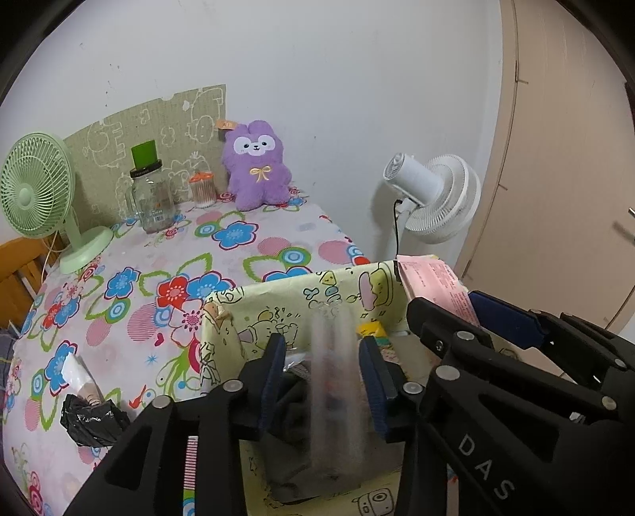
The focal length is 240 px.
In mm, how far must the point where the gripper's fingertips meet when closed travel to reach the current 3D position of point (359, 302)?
76

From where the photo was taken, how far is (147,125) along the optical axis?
373 mm

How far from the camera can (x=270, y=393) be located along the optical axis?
8.0 cm

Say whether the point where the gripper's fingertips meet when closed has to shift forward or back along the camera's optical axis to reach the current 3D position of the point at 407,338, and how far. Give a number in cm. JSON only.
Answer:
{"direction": "forward", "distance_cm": 9.0}

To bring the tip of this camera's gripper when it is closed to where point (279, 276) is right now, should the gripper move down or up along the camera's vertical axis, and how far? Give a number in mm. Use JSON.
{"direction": "up", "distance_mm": 37}

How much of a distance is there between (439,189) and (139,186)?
2.345 feet

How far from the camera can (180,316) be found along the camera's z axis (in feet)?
0.86

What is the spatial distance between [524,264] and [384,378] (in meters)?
1.09

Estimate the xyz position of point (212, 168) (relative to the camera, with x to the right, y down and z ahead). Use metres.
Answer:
(-0.265, -0.268, 0.517)

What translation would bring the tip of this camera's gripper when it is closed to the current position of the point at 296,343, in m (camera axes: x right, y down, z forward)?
(-0.020, 0.022, 0.072)

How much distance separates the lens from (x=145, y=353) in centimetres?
21.6

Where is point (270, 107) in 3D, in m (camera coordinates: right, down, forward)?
(-0.119, -0.410, 0.478)

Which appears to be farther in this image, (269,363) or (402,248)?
(402,248)

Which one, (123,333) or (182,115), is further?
(182,115)

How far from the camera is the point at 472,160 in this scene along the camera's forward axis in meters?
0.79

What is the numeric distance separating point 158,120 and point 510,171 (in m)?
1.21

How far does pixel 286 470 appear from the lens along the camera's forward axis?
0.13 metres

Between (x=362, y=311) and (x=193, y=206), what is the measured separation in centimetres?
48.6

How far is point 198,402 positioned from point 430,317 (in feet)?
0.34

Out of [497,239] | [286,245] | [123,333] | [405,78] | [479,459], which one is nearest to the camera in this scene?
[479,459]

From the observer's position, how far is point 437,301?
126mm

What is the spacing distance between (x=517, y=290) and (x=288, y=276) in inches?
41.20

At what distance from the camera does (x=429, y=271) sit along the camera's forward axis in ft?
0.48

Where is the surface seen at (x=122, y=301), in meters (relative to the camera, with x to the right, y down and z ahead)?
(-0.292, 0.036, 0.272)

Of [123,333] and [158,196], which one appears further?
[158,196]

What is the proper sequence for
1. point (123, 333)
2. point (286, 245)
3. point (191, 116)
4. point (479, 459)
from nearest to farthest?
1. point (479, 459)
2. point (123, 333)
3. point (286, 245)
4. point (191, 116)

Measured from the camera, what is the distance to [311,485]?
13.0cm
